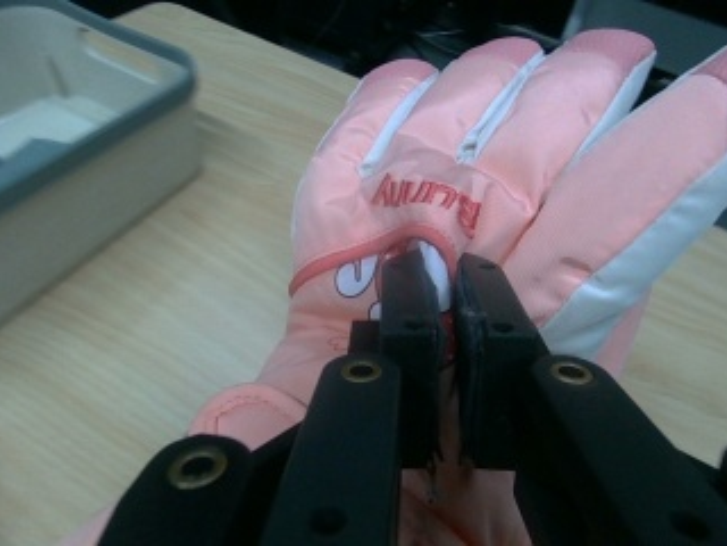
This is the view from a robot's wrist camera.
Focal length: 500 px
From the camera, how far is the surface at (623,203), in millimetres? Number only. 103
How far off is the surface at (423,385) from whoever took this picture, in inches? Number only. 3.1
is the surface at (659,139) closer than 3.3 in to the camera No.
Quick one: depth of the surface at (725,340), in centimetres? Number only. 34.6
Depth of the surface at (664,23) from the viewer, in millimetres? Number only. 1307
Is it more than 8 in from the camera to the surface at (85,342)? Yes.
